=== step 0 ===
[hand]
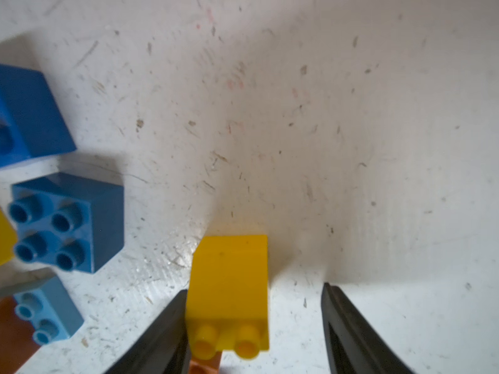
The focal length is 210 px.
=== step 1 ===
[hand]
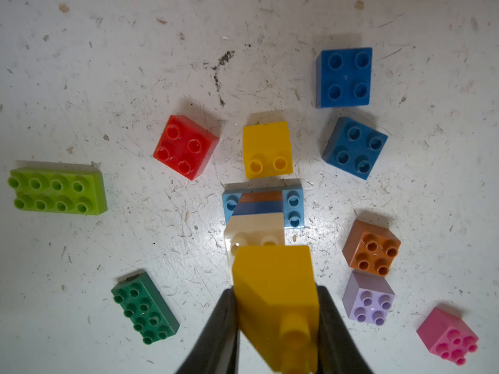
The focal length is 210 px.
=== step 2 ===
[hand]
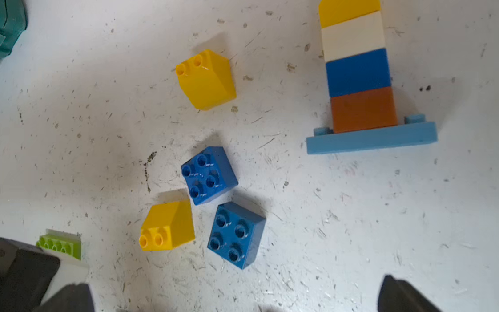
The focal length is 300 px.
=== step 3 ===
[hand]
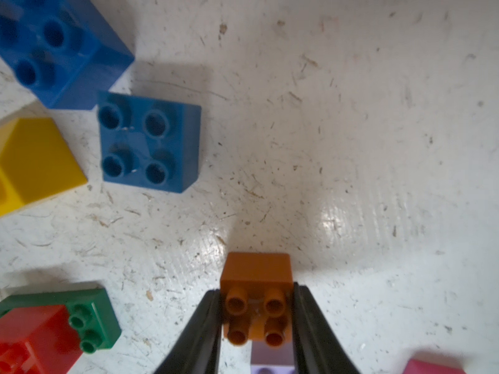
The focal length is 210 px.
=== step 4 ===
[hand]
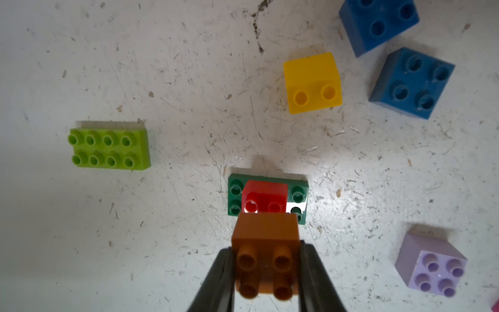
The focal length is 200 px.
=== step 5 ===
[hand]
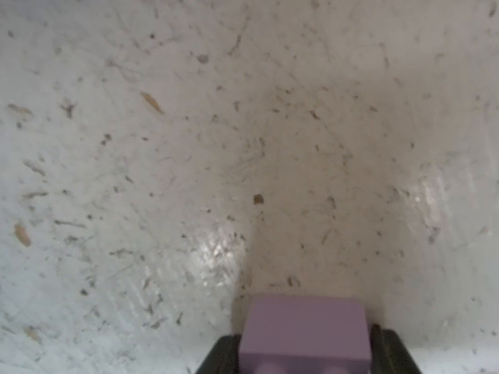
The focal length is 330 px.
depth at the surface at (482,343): 9.6 centimeters.
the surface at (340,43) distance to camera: 7.5 centimeters.
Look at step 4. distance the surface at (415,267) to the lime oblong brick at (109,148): 25.4 centimeters.
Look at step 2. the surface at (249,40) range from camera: 23.1 centimeters.
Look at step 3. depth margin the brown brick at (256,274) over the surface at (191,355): 2.5 centimeters.
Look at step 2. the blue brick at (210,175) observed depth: 21.9 centimeters.
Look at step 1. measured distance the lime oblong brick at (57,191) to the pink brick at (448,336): 34.7 centimeters.
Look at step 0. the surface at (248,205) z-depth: 9.9 centimeters.
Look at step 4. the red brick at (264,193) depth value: 13.8 centimeters.
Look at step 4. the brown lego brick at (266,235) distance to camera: 8.8 centimeters.
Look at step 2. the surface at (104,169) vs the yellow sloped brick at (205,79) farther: The surface at (104,169).
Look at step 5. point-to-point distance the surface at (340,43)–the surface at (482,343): 9.6 centimeters.
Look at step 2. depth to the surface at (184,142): 25.7 centimeters.
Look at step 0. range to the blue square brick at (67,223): 8.6 centimeters.
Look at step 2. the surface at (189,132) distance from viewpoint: 25.4 centimeters.
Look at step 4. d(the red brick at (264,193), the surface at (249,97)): 7.0 centimeters.
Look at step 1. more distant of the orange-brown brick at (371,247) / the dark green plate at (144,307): The dark green plate.
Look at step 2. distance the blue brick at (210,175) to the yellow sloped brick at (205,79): 6.6 centimeters.
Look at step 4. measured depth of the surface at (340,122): 14.5 centimeters.
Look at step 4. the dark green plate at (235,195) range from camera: 16.0 centimeters.
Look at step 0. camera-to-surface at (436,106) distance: 8.1 centimeters.
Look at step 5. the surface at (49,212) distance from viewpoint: 10.5 centimeters.
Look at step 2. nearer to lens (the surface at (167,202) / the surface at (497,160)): The surface at (497,160).
